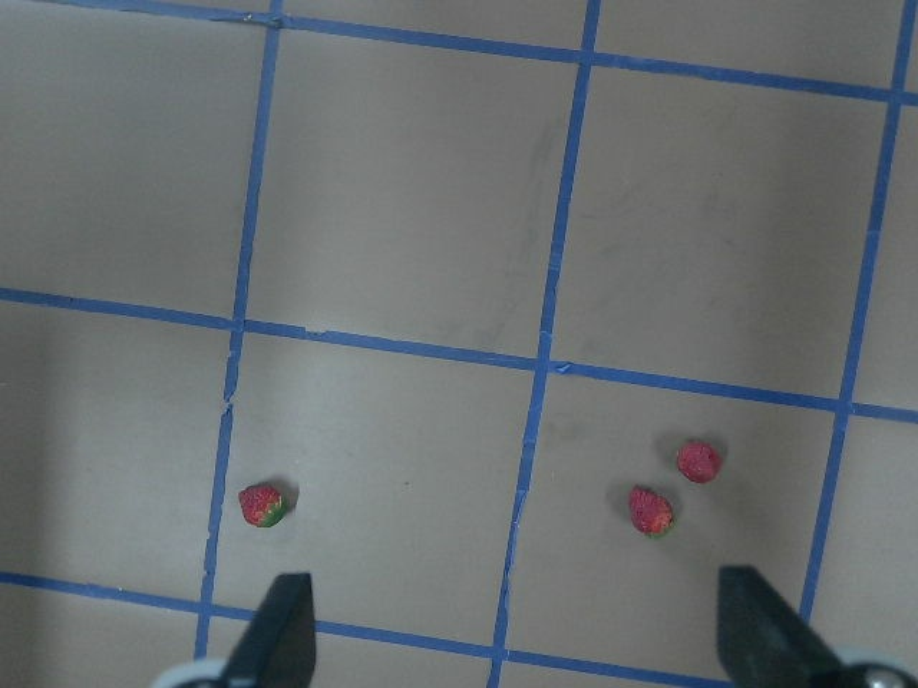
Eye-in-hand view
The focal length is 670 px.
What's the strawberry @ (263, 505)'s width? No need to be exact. 3 cm
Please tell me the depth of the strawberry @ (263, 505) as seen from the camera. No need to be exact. 51 cm
